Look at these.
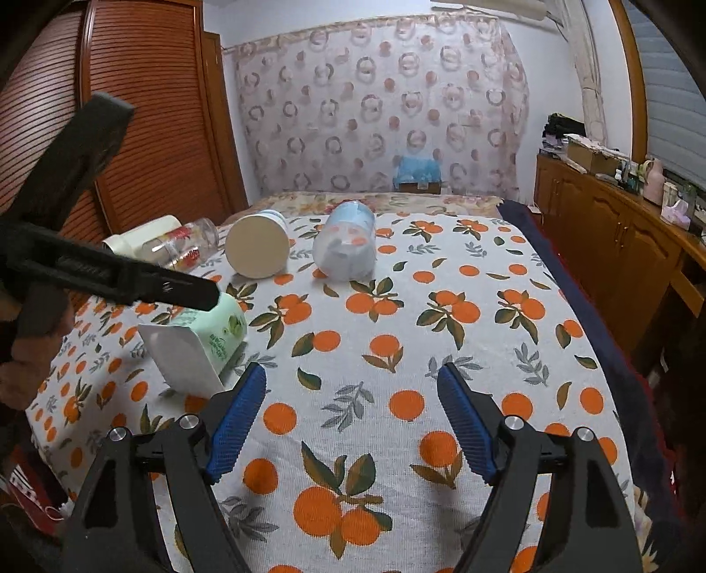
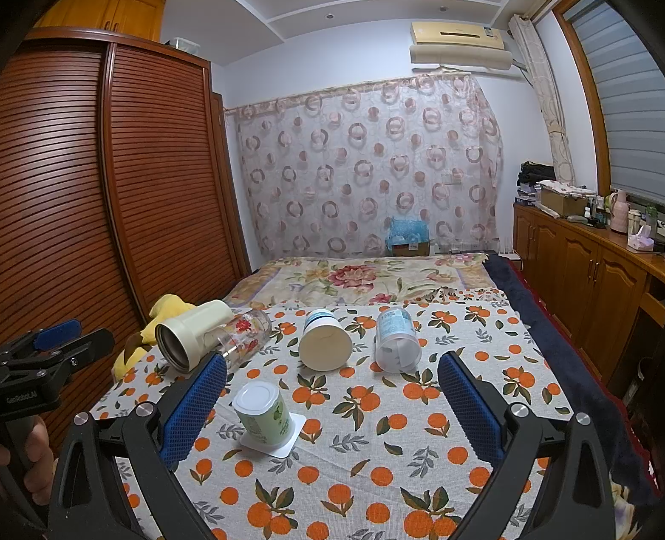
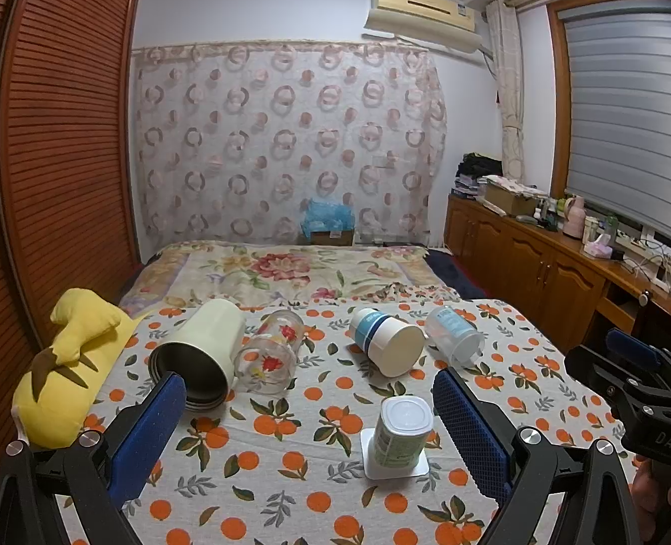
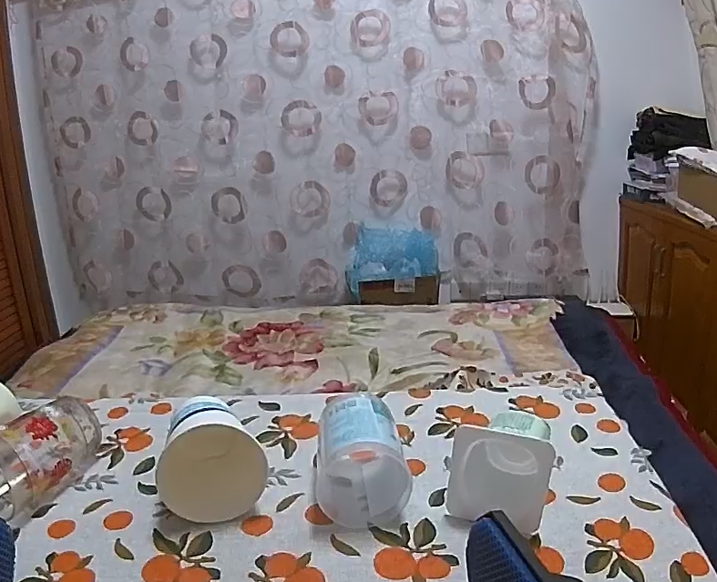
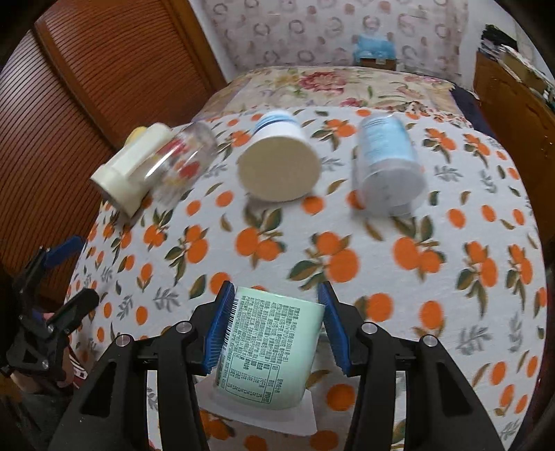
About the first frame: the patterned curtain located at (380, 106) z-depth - 1.67 m
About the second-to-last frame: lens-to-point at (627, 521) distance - 0.31 m
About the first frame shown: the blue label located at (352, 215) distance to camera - 0.25 m
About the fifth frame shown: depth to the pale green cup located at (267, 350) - 0.09 m
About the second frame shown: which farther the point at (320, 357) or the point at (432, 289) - the point at (432, 289)
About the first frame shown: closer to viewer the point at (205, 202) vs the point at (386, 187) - the point at (205, 202)
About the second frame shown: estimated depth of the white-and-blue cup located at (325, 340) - 0.33 m
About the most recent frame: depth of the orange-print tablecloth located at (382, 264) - 0.15 m
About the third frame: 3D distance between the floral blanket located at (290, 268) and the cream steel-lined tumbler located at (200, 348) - 1.09 m
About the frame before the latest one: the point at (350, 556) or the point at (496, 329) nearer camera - the point at (350, 556)
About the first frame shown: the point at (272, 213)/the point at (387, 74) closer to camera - the point at (272, 213)
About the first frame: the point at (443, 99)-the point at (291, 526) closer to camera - the point at (291, 526)
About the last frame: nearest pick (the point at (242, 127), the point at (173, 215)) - the point at (173, 215)
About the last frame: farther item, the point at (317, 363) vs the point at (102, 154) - the point at (102, 154)
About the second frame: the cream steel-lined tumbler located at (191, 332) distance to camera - 0.35 m
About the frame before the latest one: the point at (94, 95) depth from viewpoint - 2.11 m
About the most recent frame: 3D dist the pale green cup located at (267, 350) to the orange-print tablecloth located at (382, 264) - 0.11 m
